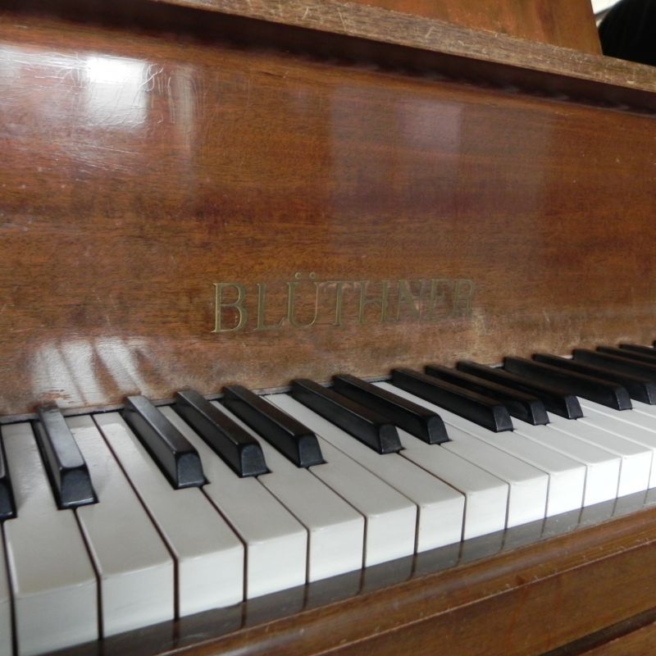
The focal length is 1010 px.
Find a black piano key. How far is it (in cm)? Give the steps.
Position in the image: (528, 388)
Opposite edges: (459, 362), (582, 412)
Apparent size = √((582 - 459)² + (412 - 362)²) = 133 px
Actual size ≈ 7.2 cm
Distance = focal length · actual size / apparent size = 1010 · 7.2 / 133 = 54.7 cm
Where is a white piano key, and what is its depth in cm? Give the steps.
Position in the image: (122, 543)
Opposite edges: (86, 415), (147, 625)
Apparent size = √((147 - 86)² + (625 - 415)²) = 219 px
Actual size ≈ 8.4 cm
Distance = focal length · actual size / apparent size = 1010 · 8.4 / 219 = 38.7 cm
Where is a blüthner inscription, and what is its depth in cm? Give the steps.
Position in the image: (338, 302)
Opposite edges: (215, 307), (473, 298)
Apparent size = √((473 - 215)² + (307 - 298)²) = 258 px
Actual size ≈ 14.3 cm
Distance = focal length · actual size / apparent size = 1010 · 14.3 / 258 = 56.0 cm
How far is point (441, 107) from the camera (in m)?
0.572
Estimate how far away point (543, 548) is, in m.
0.447
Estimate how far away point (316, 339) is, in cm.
55.5
